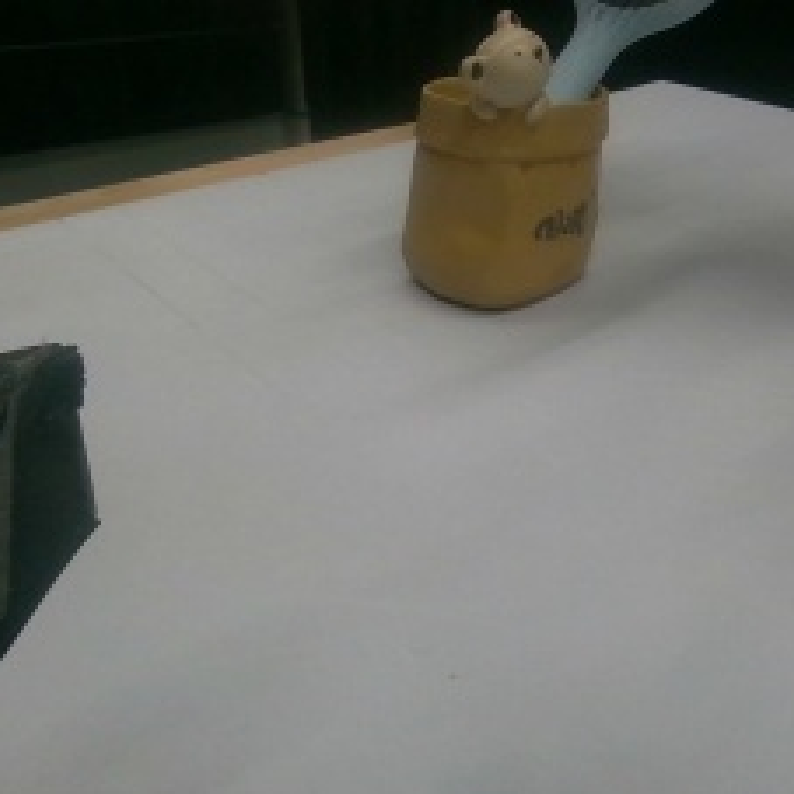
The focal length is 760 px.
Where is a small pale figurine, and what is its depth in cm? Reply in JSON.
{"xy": [505, 71], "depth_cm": 25.2}
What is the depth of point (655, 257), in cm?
35.5
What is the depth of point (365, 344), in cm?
28.5
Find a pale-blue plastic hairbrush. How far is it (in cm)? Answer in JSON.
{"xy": [578, 61], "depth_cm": 29.9}
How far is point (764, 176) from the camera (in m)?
0.46
